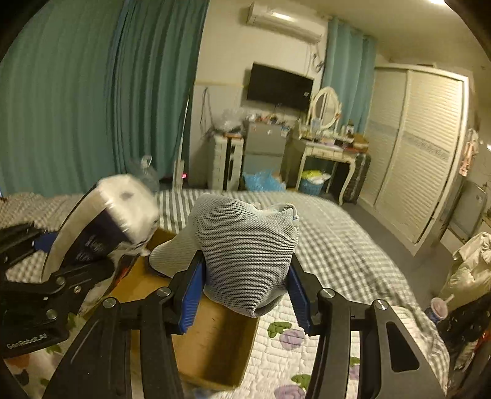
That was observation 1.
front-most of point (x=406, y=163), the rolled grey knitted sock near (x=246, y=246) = rolled grey knitted sock near (x=246, y=246)
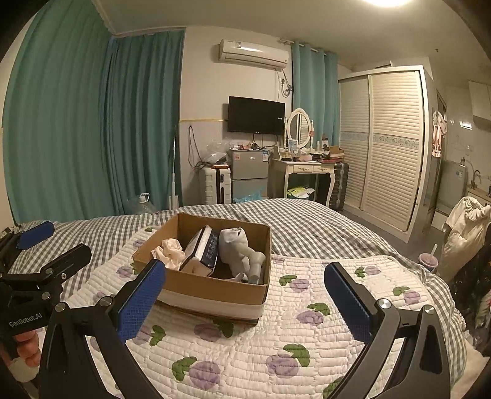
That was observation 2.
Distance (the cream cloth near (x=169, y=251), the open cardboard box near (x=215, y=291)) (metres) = 0.13
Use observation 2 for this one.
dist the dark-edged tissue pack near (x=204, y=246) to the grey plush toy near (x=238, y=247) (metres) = 0.07
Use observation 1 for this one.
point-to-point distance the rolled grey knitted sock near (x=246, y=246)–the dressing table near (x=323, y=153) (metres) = 1.97
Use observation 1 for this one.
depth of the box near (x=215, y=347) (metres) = 0.22
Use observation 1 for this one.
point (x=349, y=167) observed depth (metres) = 2.01
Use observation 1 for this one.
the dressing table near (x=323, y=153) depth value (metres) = 1.82
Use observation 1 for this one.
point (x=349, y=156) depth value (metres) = 1.89
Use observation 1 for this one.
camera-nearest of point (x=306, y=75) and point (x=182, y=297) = point (x=182, y=297)
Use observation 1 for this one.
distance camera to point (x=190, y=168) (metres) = 2.04
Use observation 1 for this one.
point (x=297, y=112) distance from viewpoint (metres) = 1.95
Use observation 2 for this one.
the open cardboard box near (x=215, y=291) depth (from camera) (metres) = 0.25
